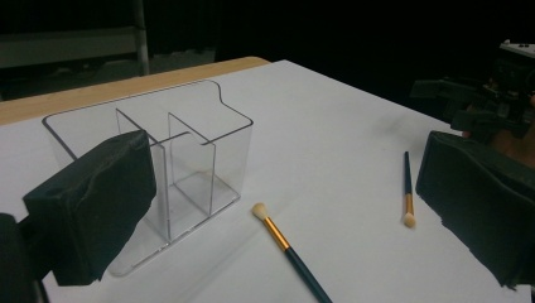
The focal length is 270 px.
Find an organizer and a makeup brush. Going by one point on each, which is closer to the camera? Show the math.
Organizer: pixel (158, 112), depth ~ 22.1 cm
Makeup brush: pixel (259, 208), depth ~ 25.7 cm
Comparison: 22.1 < 25.7
Closer: organizer
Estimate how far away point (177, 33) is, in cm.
229.8
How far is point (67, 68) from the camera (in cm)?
178.6
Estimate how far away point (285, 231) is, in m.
0.249
